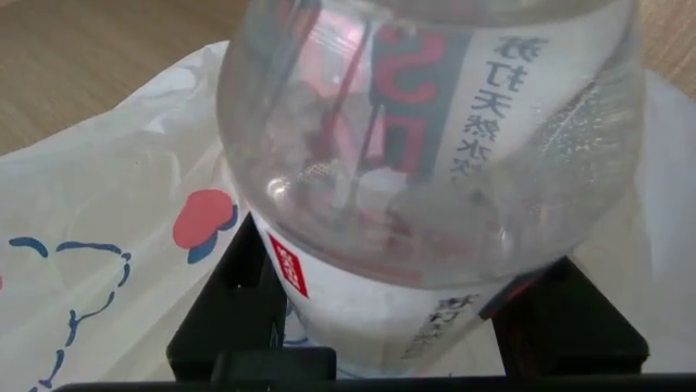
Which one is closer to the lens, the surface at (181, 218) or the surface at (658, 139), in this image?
The surface at (181, 218) is nearer.
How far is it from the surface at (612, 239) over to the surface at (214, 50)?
Straight line: 25.7 cm.
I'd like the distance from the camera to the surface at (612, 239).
17.5 cm, roughly.
